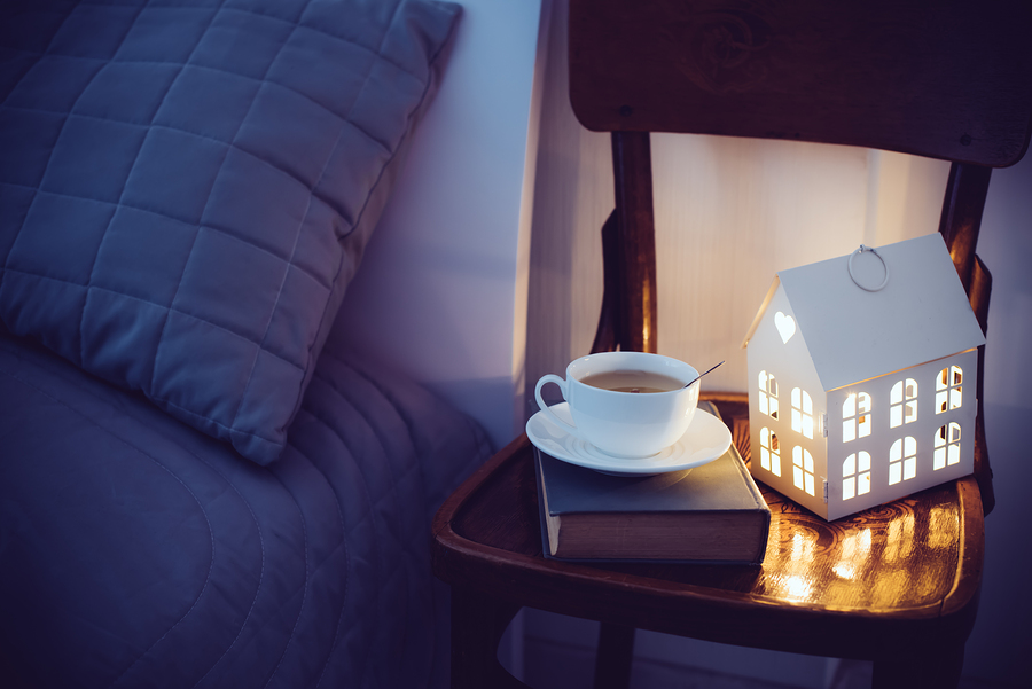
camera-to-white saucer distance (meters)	0.54
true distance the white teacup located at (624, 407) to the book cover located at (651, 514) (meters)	0.08
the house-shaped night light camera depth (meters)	0.54
